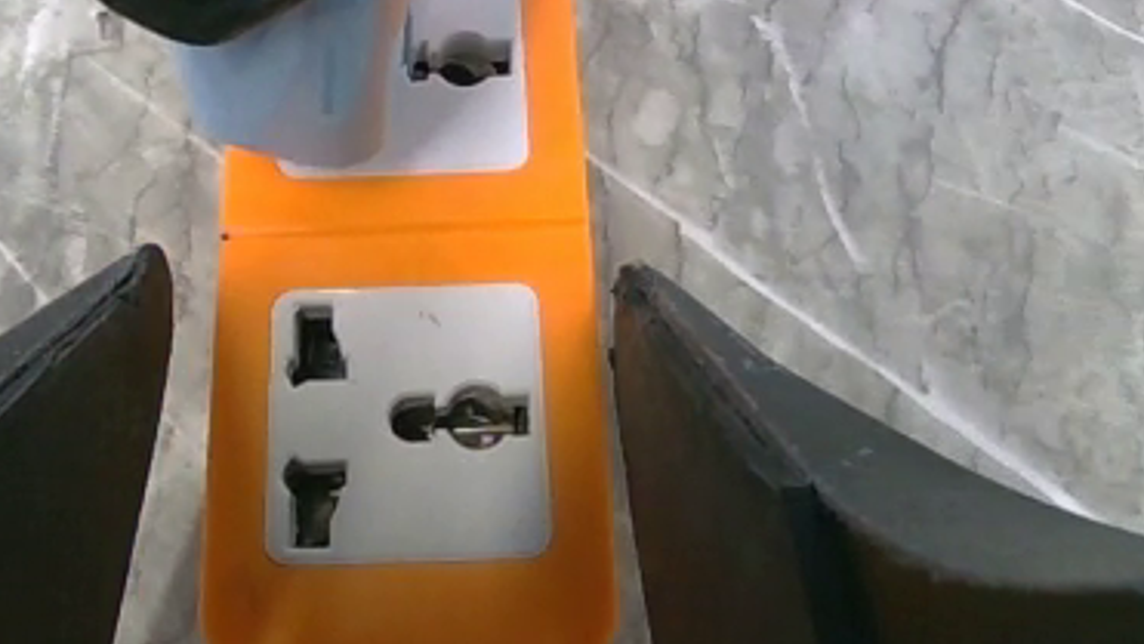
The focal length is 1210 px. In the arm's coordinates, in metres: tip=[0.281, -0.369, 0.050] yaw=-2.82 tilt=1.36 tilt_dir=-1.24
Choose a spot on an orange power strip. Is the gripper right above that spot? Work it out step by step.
Orange power strip: at (306, 623)
Spot straight below the gripper: (389, 289)
Offset right in the image ≈ -0.009 m
Offset up in the image ≈ -0.038 m
Image right, in the arm's axes = (cos(yaw), sin(yaw)) = (cos(-2.82), sin(-2.82)) = (-0.949, -0.316)
Image up, in the arm's axes = (-sin(yaw), cos(yaw)) = (0.316, -0.949)
Move = offset right × image right + offset up × image up = -0.009 × (-0.949, -0.316) + (-0.038) × (0.316, -0.949) = (-0.003, 0.039) m
Target = tip + move = (0.281, -0.369) + (-0.003, 0.039) = (0.278, -0.330) m
Length of the move = √((-0.003)² + 0.039²) = 0.039 m
Lined up (within 0.02 m)? 0.039 ≥ 0.02, so no
